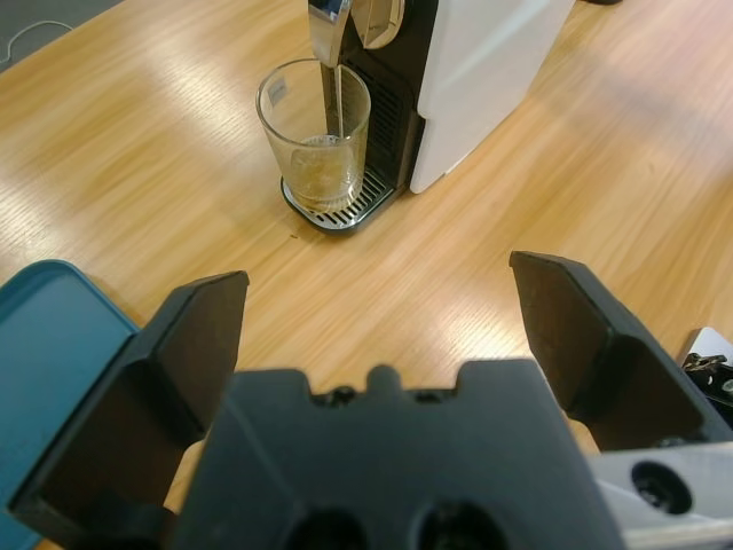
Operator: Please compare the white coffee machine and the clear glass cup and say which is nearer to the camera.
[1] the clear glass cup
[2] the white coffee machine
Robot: 2
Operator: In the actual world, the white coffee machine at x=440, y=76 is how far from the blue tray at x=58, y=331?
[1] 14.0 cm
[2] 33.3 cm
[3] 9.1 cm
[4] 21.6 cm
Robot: 2
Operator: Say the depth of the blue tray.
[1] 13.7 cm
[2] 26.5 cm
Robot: 2
